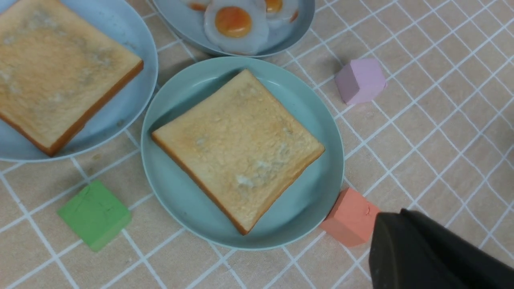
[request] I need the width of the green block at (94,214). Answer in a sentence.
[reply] Measured across, the green block at (94,214) comes to 1.7in.
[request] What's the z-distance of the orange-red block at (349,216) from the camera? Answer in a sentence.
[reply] The orange-red block at (349,216) sits 12.1in from the camera.
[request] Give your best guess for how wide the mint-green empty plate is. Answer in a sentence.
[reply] The real-world width of the mint-green empty plate is close to 7.3in.
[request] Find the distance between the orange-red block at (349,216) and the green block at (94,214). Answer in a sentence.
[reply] A straight line from the orange-red block at (349,216) to the green block at (94,214) would be 7.9in long.
